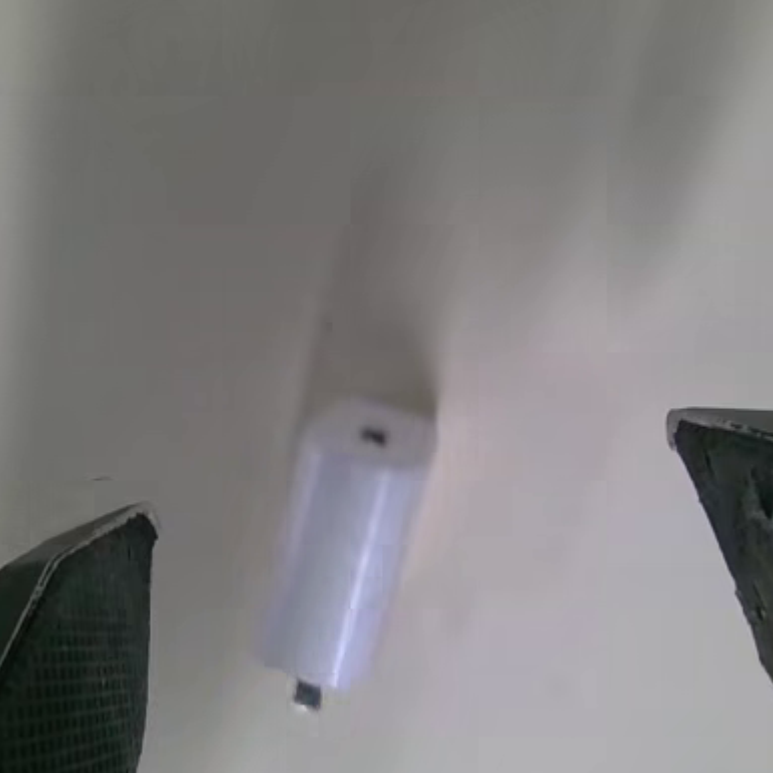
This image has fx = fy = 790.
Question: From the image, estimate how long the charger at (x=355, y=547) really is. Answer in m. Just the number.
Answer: 0.063

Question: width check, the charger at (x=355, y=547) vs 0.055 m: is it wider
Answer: no

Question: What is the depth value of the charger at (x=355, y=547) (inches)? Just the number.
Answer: 5.8

